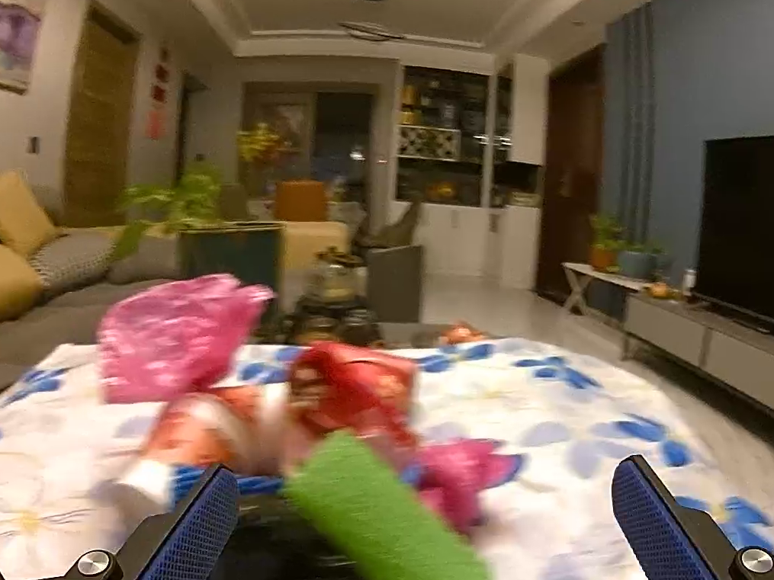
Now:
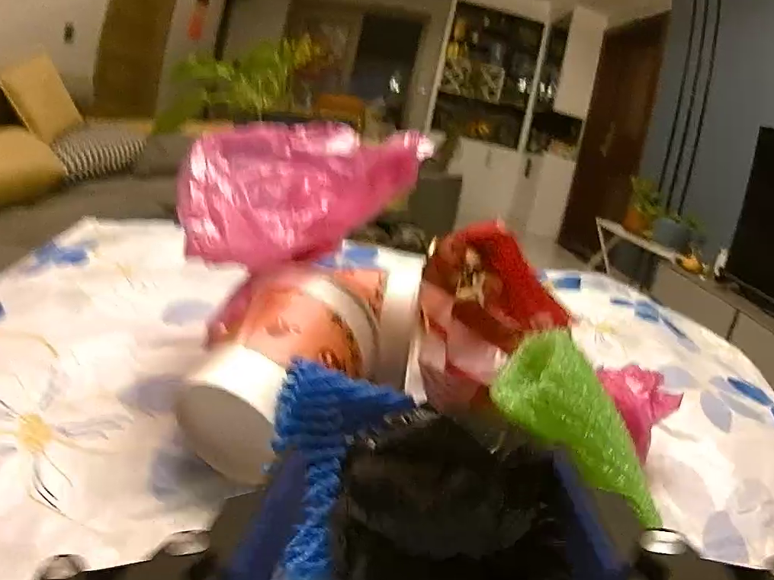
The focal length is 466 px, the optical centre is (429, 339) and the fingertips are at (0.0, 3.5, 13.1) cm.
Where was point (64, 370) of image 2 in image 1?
[44, 478]
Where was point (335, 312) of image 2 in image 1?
[212, 426]
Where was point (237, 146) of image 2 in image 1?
[136, 307]
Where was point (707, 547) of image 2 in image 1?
out of view
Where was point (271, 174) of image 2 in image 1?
[161, 327]
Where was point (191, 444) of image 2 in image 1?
[131, 524]
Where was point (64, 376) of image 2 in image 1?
[44, 482]
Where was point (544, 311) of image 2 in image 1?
[370, 403]
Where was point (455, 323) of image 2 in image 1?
[297, 426]
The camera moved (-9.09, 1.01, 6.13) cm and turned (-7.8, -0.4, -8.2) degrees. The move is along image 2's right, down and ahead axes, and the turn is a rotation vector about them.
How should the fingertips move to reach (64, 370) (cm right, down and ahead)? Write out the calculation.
Same point in image 1: (44, 478)
Lens distortion: too large to triangulate
Depth: about 18.3 cm
Right of the camera: about -18.6 cm
Down from the camera: about 1.6 cm
Offset = (right, down, depth) - fingertips = (-18.6, 1.6, 18.3) - (0.0, 3.5, 13.1) = (-18.6, -1.9, 5.2) cm
Between the fingers? no
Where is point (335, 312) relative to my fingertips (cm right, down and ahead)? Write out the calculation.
Same point in image 1: (212, 426)
Lens distortion: too large to triangulate
Depth: about 19.8 cm
Right of the camera = (x - centre x) * depth / focal length = (335 - 429) * 19.8 / 466 = -4.0 cm
Down from the camera = (y - centre y) * depth / focal length = (312 - 339) * 19.8 / 466 = -1.1 cm
Offset = (right, down, depth) - fingertips = (-4.0, -1.1, 19.8) - (0.0, 3.5, 13.1) = (-4.0, -4.6, 6.7) cm
Between the fingers? no
